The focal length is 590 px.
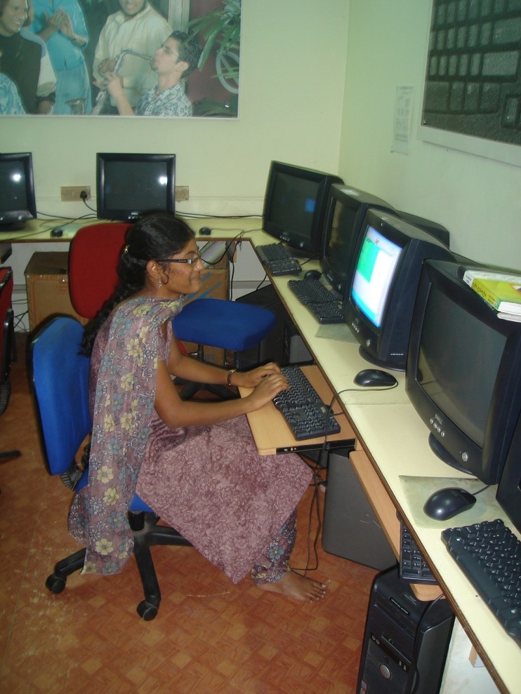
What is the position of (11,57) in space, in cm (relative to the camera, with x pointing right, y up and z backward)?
(-139, 161, -329)

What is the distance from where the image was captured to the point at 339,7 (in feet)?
11.4

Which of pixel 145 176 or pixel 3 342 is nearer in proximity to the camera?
pixel 3 342

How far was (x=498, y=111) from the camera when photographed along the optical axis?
1.84m

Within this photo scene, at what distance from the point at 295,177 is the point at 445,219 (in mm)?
1052

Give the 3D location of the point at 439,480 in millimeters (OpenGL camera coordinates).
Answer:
(401, -300, -1331)

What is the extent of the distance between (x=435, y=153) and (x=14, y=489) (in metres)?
2.19

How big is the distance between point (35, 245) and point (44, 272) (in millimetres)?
521

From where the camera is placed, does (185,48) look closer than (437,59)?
No

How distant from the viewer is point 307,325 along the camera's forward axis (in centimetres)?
219

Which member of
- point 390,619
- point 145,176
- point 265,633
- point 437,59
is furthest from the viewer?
point 145,176

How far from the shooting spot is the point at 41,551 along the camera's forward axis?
2144 mm

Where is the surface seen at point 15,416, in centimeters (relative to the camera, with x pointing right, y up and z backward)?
(-123, -35, -297)

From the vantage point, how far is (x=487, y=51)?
74.0 inches

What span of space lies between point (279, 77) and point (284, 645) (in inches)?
122

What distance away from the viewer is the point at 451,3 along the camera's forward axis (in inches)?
82.5

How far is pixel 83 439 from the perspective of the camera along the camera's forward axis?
5.87ft

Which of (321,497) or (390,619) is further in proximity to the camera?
(321,497)

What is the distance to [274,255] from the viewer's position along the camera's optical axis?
2929 millimetres

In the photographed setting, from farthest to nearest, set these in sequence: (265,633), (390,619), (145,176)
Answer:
1. (145,176)
2. (265,633)
3. (390,619)

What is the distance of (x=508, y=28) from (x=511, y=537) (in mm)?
1472

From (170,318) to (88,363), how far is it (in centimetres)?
28

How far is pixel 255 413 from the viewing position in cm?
174
